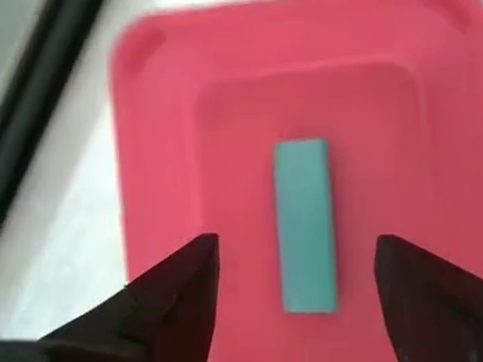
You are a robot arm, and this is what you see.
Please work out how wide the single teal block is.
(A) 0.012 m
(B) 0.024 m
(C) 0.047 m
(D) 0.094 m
B
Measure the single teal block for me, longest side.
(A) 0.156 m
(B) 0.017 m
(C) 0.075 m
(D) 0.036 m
C
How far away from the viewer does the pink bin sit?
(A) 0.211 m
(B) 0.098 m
A
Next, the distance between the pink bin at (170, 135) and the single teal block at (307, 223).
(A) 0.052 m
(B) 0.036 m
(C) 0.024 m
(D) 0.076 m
D
